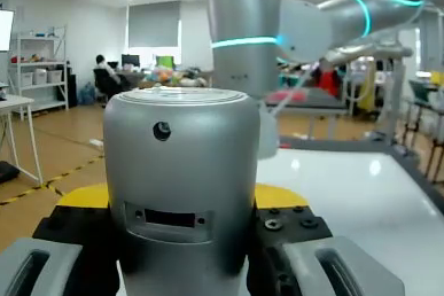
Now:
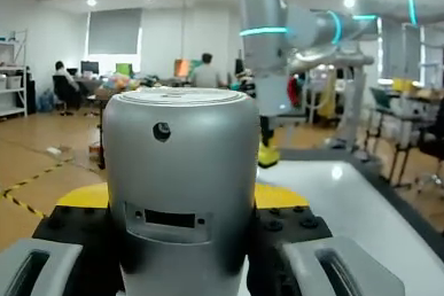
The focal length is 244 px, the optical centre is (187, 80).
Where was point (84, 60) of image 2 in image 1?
[124, 53]
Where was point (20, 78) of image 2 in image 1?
[60, 72]
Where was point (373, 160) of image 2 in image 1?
[411, 154]
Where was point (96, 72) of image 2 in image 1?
[137, 65]
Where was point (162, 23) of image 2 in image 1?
[201, 15]
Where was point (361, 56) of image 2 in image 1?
[401, 48]
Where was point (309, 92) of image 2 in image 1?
[349, 84]
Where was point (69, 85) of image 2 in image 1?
[110, 78]
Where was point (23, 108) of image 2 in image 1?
[64, 101]
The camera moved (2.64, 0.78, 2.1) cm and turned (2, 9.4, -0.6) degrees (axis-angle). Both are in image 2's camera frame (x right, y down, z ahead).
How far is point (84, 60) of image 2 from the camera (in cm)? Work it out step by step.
Match in image 1: (124, 53)
Lens distortion: too large to triangulate
Depth: about 545.1 cm
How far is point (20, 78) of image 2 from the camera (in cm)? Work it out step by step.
Match in image 1: (60, 72)
Lens distortion: too large to triangulate
Depth: about 396.3 cm
